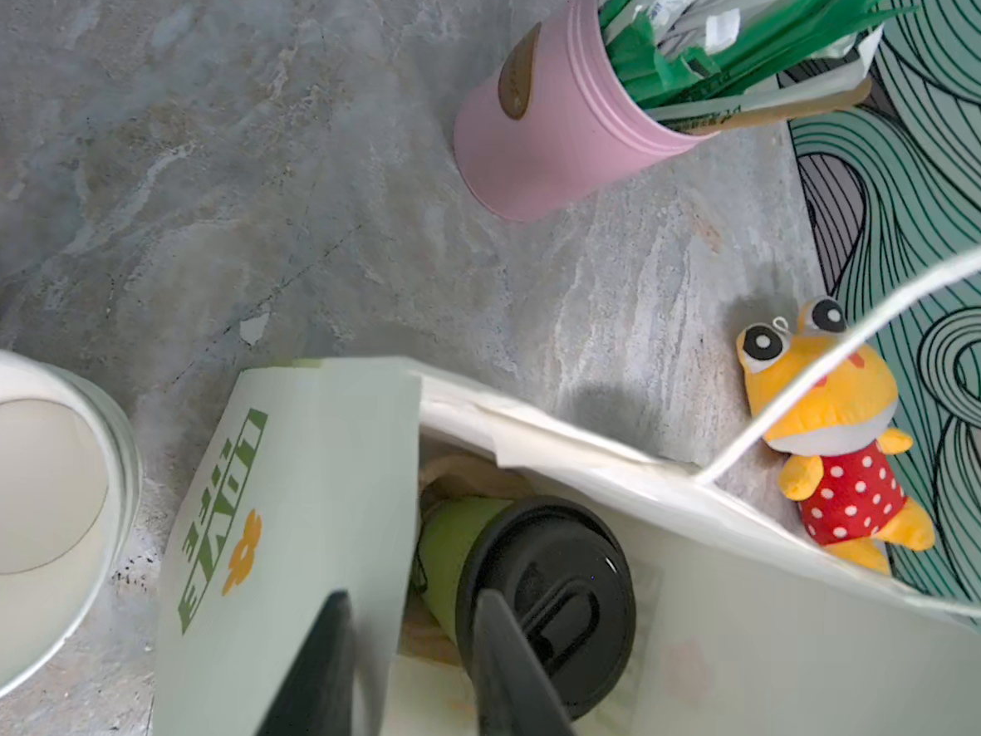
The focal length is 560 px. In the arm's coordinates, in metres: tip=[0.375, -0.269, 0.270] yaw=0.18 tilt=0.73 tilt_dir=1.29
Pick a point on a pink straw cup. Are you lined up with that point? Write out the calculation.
Pink straw cup: pixel (561, 130)
Going straight down, the gripper lands at: (244, 464)
Error right in the image ≈ 0.154 m
Error up in the image ≈ 0.173 m
Image right, in the arm's axes = (cos(yaw), sin(yaw)) = (cos(0.18), sin(0.18)) = (0.984, 0.179)
Image up, in the arm's axes = (-sin(yaw), cos(yaw)) = (-0.179, 0.984)
Move = error right · image right + error up · image up = 0.154 · (0.984, 0.179) + 0.173 · (-0.179, 0.984) = (0.121, 0.198) m
New position = tip + move = (0.375, -0.269) + (0.121, 0.198) = (0.496, -0.071) m
Distance to move = √(0.121² + 0.198²) = 0.232 m
Lined up (within 0.02 m)? 0.232 ≥ 0.02, so no
